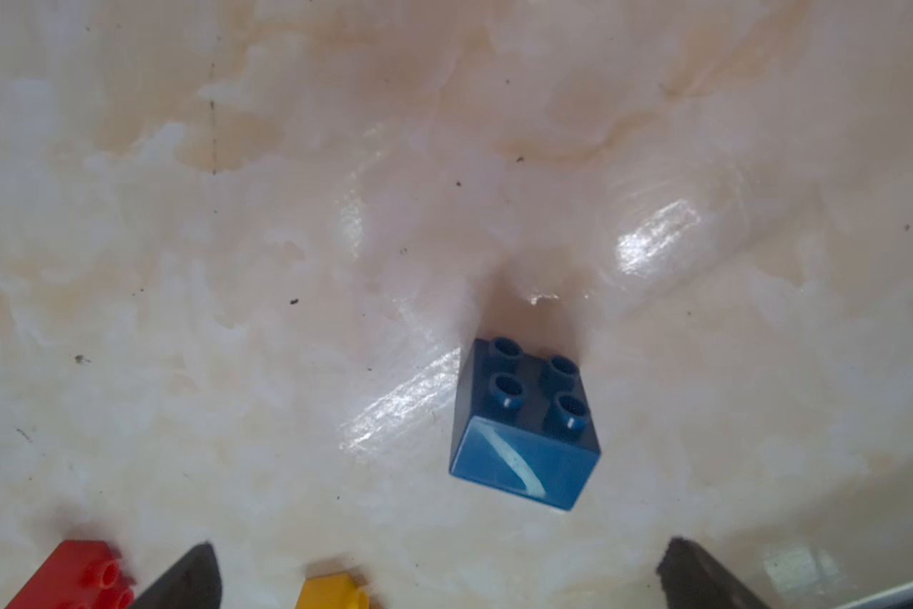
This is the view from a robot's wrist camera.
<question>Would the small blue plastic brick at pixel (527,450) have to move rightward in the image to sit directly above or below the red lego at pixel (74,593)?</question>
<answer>No.</answer>
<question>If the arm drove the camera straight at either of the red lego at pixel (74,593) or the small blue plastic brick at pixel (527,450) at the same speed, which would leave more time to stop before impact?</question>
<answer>The red lego.</answer>
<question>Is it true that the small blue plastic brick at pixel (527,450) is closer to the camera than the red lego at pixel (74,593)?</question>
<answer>Yes.</answer>
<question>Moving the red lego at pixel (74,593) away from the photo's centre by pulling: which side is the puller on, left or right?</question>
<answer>Left.</answer>
